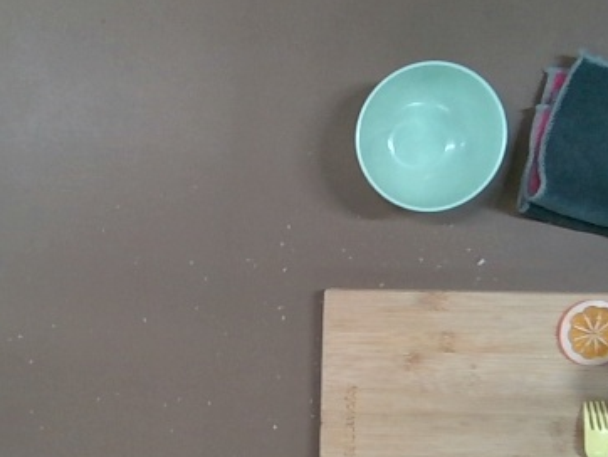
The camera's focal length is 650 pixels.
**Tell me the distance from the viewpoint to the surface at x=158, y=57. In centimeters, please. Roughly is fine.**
60 cm

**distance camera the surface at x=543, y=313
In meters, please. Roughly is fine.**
0.60 m

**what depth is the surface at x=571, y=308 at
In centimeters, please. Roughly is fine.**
60 cm

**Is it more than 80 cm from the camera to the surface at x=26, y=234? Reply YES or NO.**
NO

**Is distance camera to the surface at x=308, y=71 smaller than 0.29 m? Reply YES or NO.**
NO

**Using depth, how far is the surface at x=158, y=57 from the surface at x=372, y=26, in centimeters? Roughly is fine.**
19 cm

